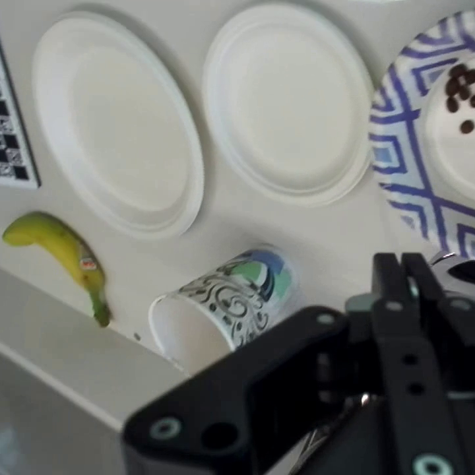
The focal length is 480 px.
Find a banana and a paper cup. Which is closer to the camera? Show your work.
Banana: pixel (37, 228), depth ≈ 59.9 cm
Paper cup: pixel (216, 318), depth ≈ 35.1 cm
Compare the depths: 35.1 < 59.9
Answer: paper cup
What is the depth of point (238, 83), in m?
0.380
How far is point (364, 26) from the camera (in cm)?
31.7
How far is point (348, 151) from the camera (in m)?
0.354
